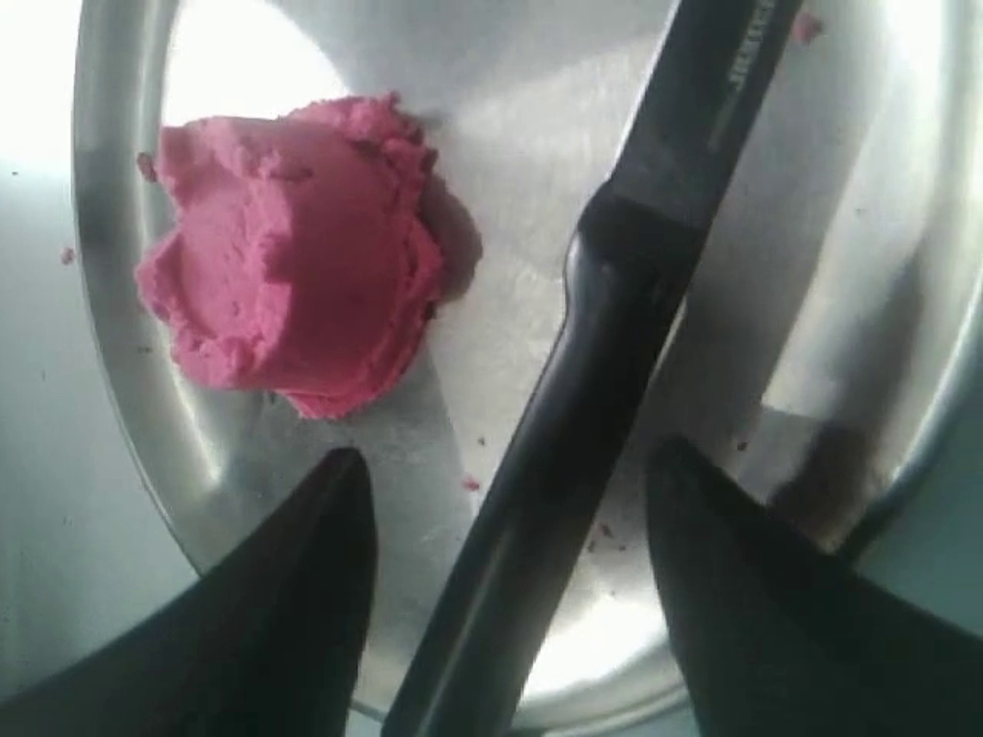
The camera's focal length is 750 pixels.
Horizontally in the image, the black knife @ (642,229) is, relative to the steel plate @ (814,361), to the left.
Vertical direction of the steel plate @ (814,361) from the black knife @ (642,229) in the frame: down
